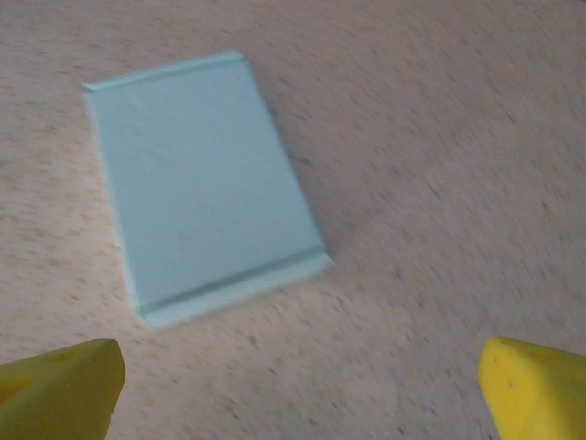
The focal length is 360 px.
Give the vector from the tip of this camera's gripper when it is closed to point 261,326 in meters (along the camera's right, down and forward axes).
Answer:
(-0.021, 0.028, 0.124)

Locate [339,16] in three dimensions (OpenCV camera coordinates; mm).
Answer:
(41, -187, 321)

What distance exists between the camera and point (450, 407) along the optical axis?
0.211 metres

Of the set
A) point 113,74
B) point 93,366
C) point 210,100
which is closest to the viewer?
point 93,366

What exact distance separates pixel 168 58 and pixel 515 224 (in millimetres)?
296

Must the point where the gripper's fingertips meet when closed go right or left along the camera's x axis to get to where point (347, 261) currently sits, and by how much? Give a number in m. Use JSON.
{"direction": "right", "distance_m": 0.034}

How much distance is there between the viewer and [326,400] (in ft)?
0.675

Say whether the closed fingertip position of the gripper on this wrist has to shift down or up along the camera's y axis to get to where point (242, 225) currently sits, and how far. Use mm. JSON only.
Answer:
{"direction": "up", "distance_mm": 34}

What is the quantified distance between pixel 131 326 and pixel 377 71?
268mm

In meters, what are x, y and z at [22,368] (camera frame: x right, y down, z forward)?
(-0.057, 0.030, 0.074)

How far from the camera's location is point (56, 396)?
0.070 m

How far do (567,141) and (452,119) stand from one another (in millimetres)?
99

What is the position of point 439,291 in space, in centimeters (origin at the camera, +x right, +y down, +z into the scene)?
(9.6, 4.5, 23.6)

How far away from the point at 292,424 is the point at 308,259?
0.094 m

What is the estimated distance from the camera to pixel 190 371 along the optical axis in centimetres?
20.4

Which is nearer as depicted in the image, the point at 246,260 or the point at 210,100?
the point at 246,260

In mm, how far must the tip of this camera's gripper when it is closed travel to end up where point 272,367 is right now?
127

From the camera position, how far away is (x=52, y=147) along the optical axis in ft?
0.809

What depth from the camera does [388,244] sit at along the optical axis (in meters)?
0.245

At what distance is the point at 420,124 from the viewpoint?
286mm

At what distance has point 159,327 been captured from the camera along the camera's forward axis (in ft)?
0.692

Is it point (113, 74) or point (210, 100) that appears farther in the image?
point (113, 74)

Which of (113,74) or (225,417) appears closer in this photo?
(225,417)

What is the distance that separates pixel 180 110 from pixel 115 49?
0.120 meters

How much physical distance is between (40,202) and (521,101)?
0.380 m

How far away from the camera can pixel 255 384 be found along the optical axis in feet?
0.673

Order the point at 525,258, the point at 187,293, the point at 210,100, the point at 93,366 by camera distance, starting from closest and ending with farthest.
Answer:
the point at 93,366, the point at 187,293, the point at 210,100, the point at 525,258
